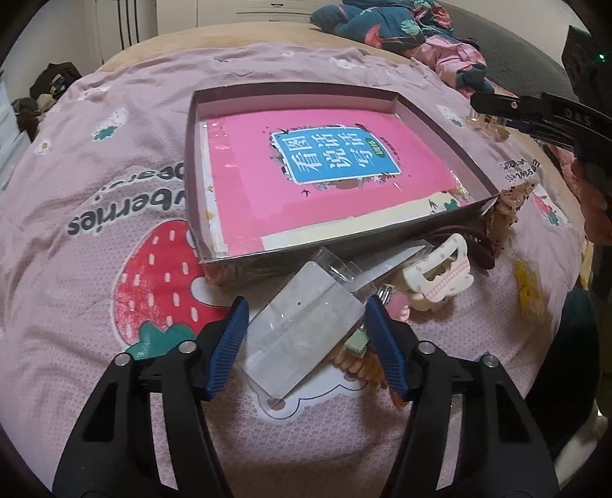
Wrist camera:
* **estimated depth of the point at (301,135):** 24 centimetres
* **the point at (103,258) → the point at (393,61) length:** 101 centimetres
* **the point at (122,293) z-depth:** 12 centimetres
